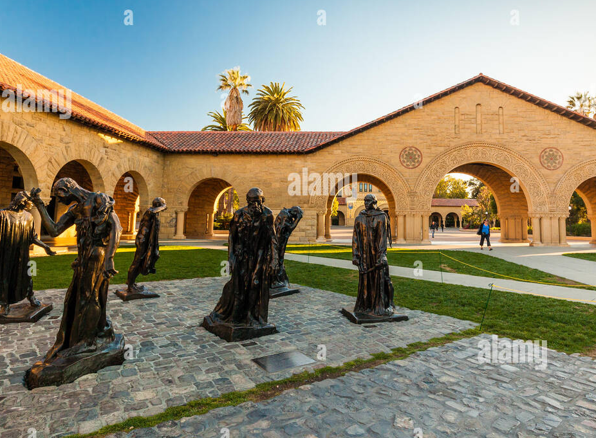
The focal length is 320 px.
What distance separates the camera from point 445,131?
19.3 m

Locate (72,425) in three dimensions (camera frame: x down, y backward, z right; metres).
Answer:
(1.76, -2.95, -1.91)

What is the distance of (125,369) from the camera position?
4072 millimetres

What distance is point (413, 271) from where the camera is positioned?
1115 centimetres

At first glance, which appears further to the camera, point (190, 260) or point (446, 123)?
point (446, 123)

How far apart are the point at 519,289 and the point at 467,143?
1360 cm

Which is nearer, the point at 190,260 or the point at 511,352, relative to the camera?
the point at 511,352

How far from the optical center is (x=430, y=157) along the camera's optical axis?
19.4 m

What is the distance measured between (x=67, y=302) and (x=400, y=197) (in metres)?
18.3

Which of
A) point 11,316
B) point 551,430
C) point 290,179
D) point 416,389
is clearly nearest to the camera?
point 551,430

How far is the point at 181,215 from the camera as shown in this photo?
74.2 feet

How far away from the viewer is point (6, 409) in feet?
10.6

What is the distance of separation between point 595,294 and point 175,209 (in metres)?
21.7

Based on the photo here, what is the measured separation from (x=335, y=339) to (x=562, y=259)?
1383cm

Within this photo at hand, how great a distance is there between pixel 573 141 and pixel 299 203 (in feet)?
56.0

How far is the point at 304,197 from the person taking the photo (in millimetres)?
20931

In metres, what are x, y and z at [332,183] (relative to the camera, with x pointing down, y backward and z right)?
(-2.33, -20.84, 2.34)

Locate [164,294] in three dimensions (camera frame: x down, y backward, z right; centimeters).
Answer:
(179, -796, -312)

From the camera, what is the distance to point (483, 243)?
810 inches

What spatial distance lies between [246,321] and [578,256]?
54.1 feet

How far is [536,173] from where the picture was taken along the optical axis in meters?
18.4

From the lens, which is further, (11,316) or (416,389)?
(11,316)

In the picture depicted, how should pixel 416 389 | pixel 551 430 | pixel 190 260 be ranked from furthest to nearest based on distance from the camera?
1. pixel 190 260
2. pixel 416 389
3. pixel 551 430
